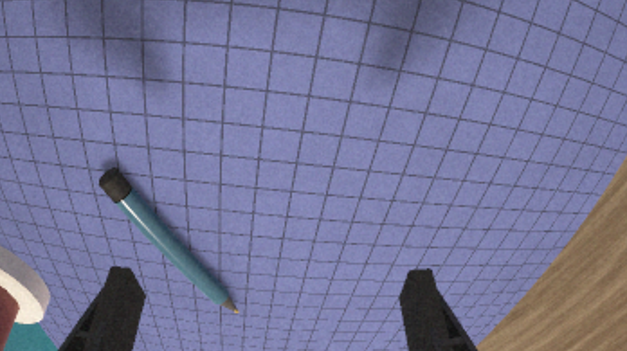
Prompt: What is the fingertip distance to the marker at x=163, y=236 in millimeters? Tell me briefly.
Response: The distance separating the marker at x=163, y=236 from the fingertips is 106 mm.

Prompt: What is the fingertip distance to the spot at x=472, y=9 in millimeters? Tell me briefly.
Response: The distance separating the spot at x=472, y=9 from the fingertips is 128 mm.

